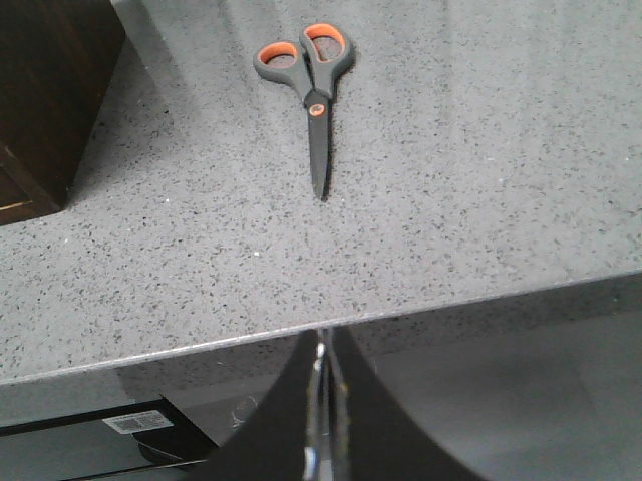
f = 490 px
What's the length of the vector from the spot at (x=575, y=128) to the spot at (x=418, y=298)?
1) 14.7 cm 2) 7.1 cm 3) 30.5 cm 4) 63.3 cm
1) 14.7 cm
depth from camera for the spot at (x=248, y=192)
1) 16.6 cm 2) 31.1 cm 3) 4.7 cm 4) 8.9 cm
2) 31.1 cm
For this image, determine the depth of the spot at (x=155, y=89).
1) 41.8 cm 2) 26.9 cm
1) 41.8 cm
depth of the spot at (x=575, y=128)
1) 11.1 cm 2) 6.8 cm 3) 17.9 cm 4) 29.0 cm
4) 29.0 cm
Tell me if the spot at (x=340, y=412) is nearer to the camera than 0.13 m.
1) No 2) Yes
2) Yes
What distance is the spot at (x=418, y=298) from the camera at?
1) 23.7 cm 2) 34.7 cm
1) 23.7 cm
